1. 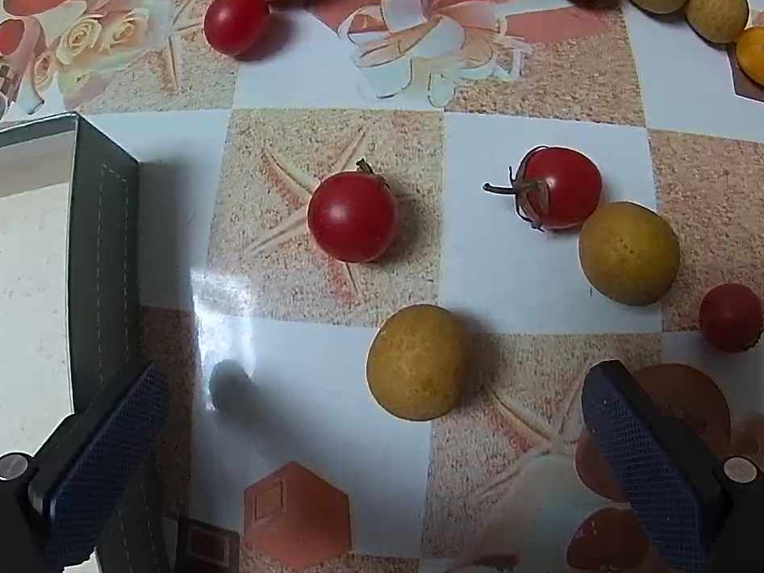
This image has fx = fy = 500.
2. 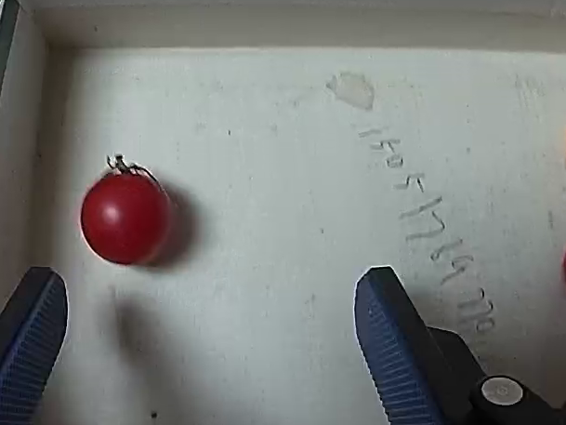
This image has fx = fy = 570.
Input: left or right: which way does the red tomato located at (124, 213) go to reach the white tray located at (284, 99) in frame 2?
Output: right
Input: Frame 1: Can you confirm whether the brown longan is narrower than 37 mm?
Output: Yep
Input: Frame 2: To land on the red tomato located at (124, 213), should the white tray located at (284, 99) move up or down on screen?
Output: down
